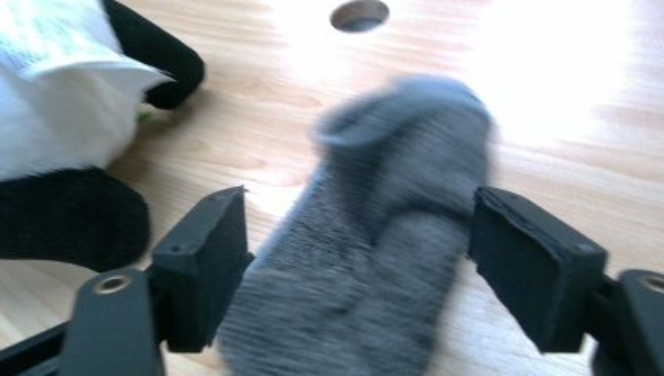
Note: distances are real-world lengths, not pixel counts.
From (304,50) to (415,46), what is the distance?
0.086m

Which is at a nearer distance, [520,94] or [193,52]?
[520,94]

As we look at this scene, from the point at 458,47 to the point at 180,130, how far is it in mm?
207

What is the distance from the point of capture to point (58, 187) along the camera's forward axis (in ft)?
0.527

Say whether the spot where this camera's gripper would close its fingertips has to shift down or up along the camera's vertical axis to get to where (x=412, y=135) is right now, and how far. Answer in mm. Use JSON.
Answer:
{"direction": "up", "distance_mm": 30}

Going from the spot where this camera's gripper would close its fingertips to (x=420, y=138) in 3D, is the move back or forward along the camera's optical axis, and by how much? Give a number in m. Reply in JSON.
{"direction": "forward", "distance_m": 0.037}

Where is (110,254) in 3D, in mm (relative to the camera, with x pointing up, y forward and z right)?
(-36, 181, -118)

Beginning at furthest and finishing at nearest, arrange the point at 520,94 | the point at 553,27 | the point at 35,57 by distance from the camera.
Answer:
the point at 553,27 → the point at 520,94 → the point at 35,57

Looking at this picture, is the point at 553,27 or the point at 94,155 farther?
the point at 553,27

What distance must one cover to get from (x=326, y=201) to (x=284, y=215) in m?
0.029

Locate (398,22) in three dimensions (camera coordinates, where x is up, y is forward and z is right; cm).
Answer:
(13.1, 27.0, 5.4)

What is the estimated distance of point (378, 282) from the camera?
15.2 centimetres

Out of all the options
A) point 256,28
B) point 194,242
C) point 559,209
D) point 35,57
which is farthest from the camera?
point 256,28

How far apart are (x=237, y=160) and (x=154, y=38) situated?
9.0cm

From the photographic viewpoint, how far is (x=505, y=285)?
8.4cm

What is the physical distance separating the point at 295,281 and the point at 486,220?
3.92 inches

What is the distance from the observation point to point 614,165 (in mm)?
174

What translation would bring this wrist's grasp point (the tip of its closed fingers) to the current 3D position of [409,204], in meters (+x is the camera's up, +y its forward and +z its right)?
(-0.001, 0.039, 0.026)

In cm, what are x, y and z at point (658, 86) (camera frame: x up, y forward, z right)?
(5.8, 19.5, 18.8)

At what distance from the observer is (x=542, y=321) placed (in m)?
0.070

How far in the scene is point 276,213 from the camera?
0.193 m

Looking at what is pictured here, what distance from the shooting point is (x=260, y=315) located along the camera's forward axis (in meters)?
0.154

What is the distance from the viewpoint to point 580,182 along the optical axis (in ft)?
0.565

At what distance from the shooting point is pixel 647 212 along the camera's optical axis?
15.9 centimetres

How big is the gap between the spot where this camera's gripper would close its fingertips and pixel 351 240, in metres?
0.060

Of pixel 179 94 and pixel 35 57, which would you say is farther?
pixel 179 94
